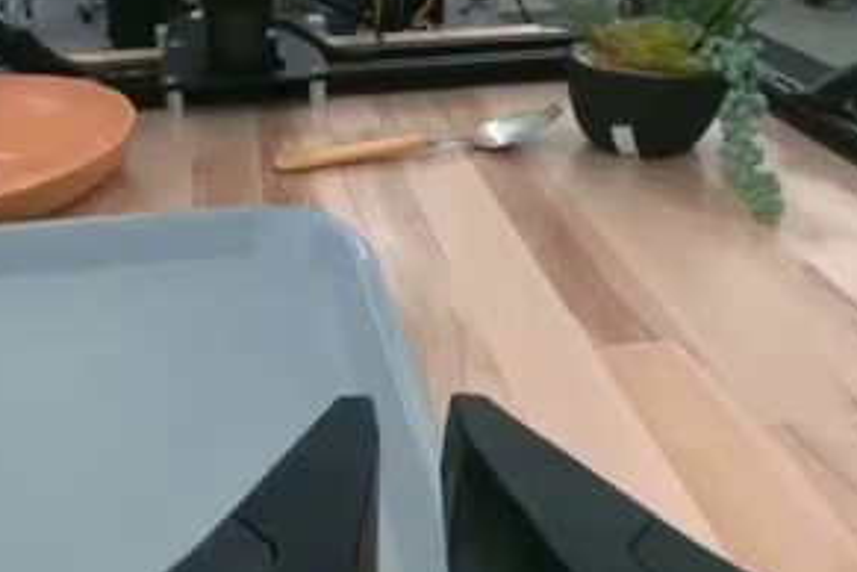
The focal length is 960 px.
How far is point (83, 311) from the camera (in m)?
0.449
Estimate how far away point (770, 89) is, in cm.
67.7
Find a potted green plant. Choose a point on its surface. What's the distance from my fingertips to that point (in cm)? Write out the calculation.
Where the fingertips would meet: pixel (411, 439), depth ≈ 10.9 cm
Potted green plant: pixel (667, 69), depth ≈ 56.7 cm
Ahead = object depth − fingertip depth = 56.7 − 10.9 = 45.8 cm
Right of the fingertips ≈ 19.7 cm
Down from the fingertips ≈ -14.2 cm
Straight-line distance = √(ahead² + right² + down²) = √(45.8² + 19.7² + (-14.2)²) = 51.8 cm
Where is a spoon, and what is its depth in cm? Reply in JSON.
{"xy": [508, 128], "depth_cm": 63.2}
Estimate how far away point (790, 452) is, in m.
0.346
